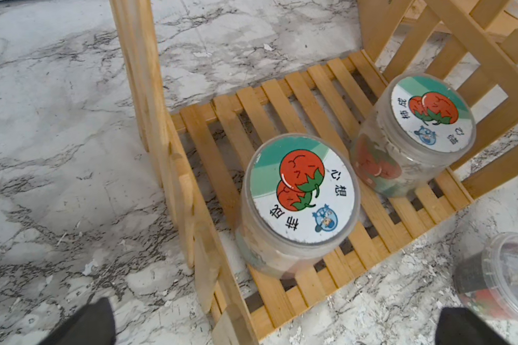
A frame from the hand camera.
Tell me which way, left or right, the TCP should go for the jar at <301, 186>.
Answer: Right
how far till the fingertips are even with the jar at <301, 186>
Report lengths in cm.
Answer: 13.5 cm
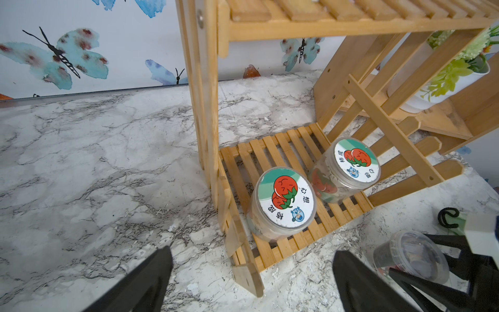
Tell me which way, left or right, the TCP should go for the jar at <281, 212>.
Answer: Right
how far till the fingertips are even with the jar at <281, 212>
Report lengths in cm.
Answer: 10.0 cm
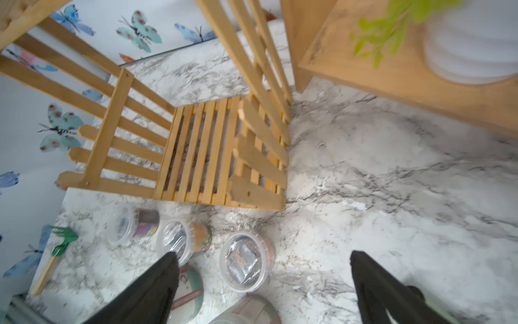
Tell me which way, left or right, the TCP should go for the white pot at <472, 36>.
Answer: Right
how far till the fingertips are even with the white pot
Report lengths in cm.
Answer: 10.5 cm
